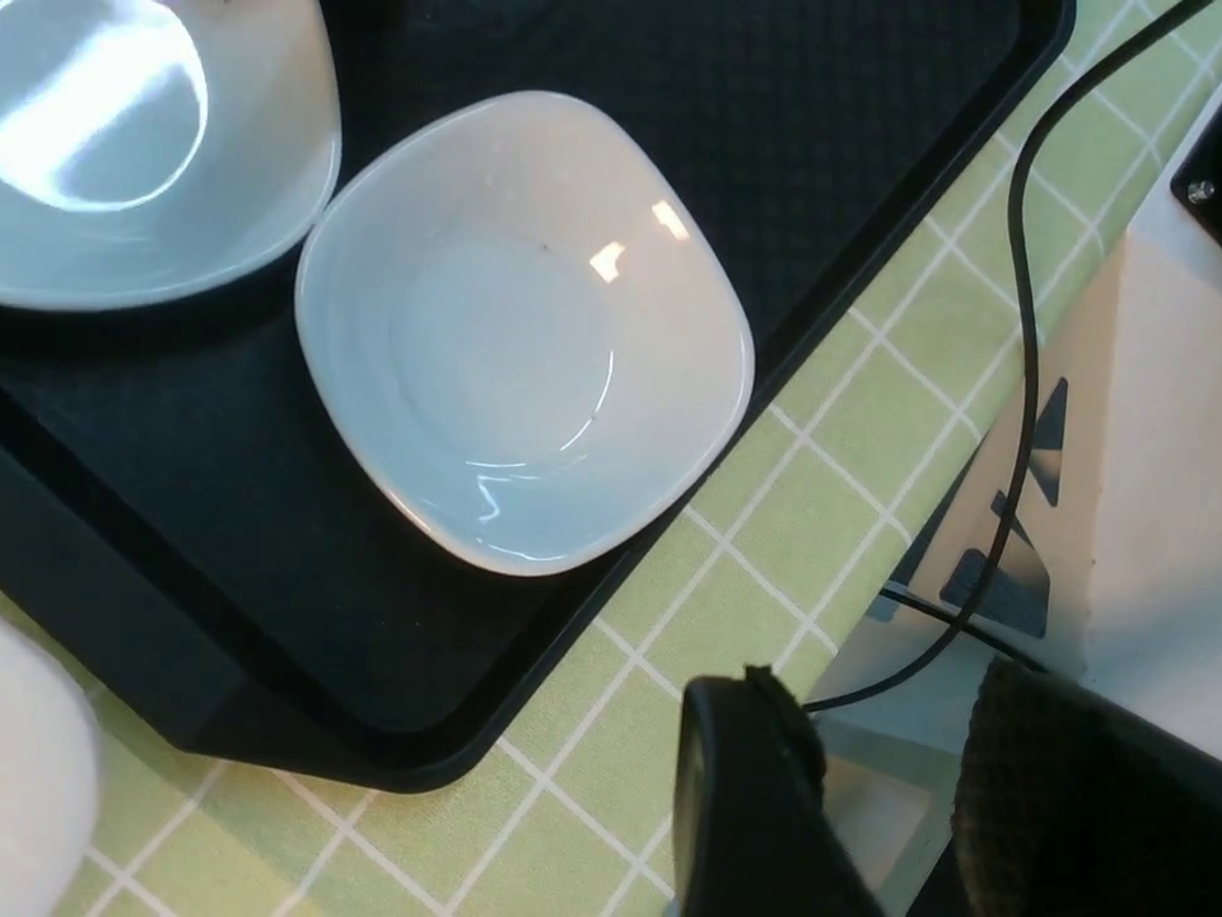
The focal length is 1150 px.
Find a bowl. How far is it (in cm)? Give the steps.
Pixel: (527, 333)
Edge pixels: (391, 151), (653, 519)
Span in the image = √((653 - 391)² + (519 - 151)²) = 452 px
Physical span ≈ 12.8 cm
Distance = focal length · physical span / span in the image = 1150 · 12.8 / 452 = 32.6 cm
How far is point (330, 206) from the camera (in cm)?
31.1
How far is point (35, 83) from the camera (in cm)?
31.1
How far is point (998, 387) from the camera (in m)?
0.41
